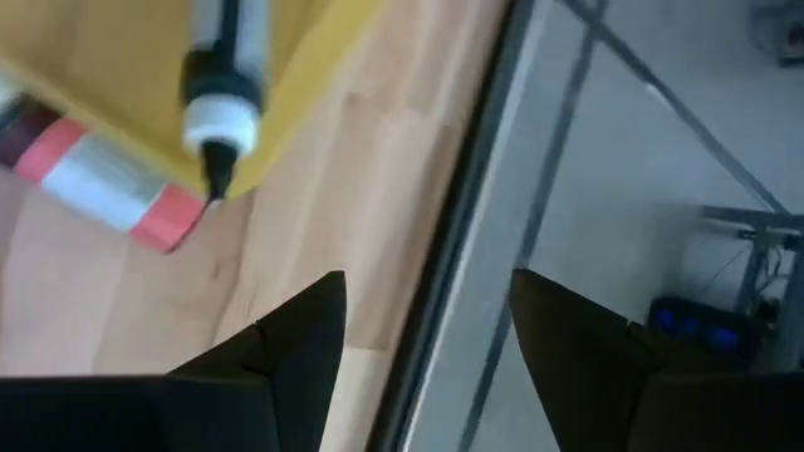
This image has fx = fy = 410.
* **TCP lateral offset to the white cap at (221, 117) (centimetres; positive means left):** 8.1
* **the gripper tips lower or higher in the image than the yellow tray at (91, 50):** lower
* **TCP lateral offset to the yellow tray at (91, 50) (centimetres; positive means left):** 15.5
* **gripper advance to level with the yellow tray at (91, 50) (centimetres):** 11.0
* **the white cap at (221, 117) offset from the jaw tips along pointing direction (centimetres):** 6.9
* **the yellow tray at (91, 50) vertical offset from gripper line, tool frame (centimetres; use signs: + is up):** 6.4
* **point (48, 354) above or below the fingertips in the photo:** below
